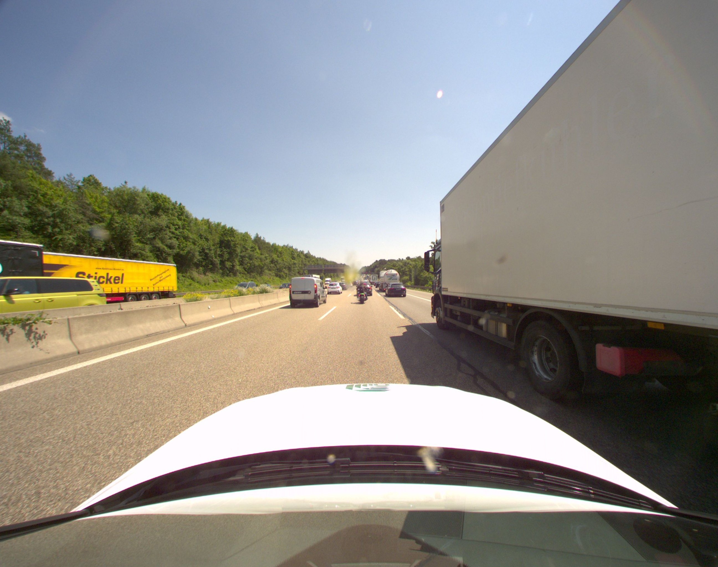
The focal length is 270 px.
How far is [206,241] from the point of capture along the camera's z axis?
61.6m

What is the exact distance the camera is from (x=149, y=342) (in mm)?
7168

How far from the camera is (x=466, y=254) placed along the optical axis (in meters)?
6.01

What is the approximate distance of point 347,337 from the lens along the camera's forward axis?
7245 millimetres

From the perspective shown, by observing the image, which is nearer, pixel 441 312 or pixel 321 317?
pixel 441 312

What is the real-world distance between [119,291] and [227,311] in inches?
179

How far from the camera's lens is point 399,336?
7.44 meters

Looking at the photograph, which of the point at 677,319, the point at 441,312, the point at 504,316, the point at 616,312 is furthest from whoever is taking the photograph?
the point at 441,312

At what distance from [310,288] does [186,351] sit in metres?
10.0

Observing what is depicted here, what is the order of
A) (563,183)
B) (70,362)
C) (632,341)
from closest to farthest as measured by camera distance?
(632,341)
(563,183)
(70,362)

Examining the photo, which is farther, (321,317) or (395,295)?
(395,295)

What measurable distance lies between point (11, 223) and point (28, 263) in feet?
74.1

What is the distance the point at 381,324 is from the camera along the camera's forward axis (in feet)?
32.0

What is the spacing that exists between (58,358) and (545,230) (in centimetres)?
914

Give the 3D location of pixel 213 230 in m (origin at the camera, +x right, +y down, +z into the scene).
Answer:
(-38.04, -12.90, 67.84)

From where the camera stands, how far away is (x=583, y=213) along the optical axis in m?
2.79

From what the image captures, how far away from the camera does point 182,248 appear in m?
50.4

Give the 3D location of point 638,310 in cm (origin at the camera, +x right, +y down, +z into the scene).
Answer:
(229, 24, 224)

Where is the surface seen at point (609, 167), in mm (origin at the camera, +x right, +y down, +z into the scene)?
(2267, -1048, 2482)

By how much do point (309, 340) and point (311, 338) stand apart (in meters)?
0.25

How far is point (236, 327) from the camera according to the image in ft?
31.0

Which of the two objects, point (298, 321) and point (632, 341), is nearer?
point (632, 341)

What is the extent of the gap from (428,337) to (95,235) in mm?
47957
